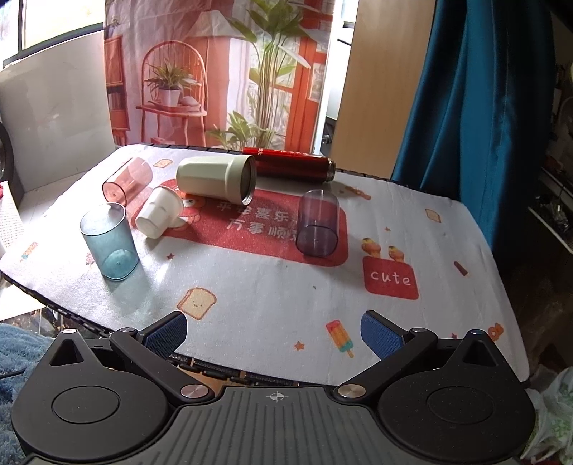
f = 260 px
Answer this for the image: the blue cup closer to the camera than point 160,232? True or false?
Answer: true
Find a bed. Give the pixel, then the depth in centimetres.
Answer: The camera can't see the bed from here.
If I'm looking through this camera, how far away is point 219,38? Give it in centimetres. Tell me briefly.
Answer: It's 79.7 cm away.
